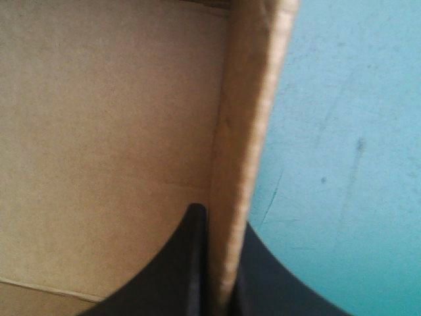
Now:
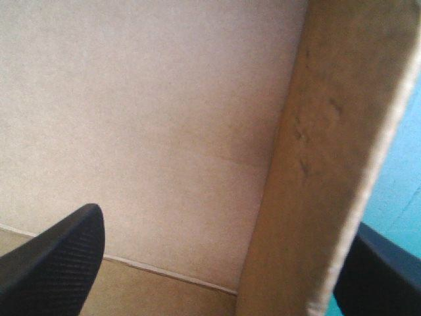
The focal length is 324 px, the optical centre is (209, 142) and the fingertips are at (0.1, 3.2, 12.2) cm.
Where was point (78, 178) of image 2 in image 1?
[21, 213]
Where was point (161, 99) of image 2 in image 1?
[98, 128]
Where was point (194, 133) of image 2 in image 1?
[135, 159]
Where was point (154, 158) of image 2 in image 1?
[97, 187]
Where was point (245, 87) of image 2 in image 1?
[180, 111]
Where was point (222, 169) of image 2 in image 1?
[166, 193]
